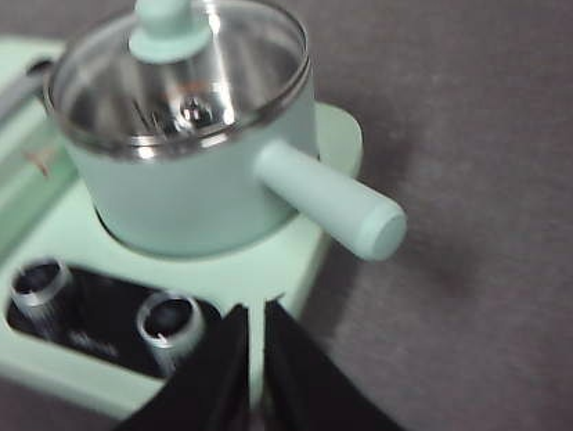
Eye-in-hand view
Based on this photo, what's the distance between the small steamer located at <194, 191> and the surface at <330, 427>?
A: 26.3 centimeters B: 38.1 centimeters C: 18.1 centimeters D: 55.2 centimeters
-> A
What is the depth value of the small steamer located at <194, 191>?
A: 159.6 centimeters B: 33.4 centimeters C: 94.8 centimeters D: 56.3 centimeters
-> B
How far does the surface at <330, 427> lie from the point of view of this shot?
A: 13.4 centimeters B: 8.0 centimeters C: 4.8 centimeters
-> B
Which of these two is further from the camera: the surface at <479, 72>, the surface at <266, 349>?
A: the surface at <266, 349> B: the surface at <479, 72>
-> B
